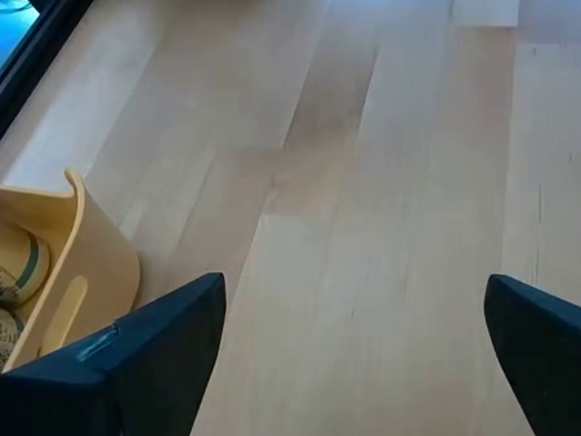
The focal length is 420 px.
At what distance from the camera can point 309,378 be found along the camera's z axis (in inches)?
8.35

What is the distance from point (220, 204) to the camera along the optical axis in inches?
10.71

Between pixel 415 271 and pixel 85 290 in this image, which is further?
pixel 415 271

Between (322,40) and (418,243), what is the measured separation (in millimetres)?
181

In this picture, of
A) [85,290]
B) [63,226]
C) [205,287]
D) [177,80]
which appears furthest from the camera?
[177,80]

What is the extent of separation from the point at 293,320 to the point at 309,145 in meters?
0.117

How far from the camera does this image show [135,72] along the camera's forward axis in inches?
13.76

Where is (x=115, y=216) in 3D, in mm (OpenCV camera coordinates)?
(-119, -1, 286)

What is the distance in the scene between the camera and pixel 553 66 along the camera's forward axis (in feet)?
0.878

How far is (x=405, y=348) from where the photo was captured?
0.685 feet

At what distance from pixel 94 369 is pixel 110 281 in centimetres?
17.1

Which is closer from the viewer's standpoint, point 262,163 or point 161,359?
point 161,359

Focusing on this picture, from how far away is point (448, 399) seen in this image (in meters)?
0.194

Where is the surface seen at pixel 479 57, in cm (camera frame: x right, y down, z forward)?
(13.1, -11.1, 28.3)

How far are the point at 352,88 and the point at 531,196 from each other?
13.7 cm

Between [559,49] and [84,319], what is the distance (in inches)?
13.00

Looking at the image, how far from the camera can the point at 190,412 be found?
8.8 centimetres

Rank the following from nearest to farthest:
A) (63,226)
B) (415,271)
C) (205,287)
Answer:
(205,287), (415,271), (63,226)

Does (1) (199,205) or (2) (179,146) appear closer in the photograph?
(1) (199,205)

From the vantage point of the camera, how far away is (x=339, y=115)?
0.936 ft

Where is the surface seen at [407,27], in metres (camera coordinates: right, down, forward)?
(0.088, -0.142, 0.310)

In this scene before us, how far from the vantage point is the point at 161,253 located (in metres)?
0.265

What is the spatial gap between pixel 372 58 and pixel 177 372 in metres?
0.277
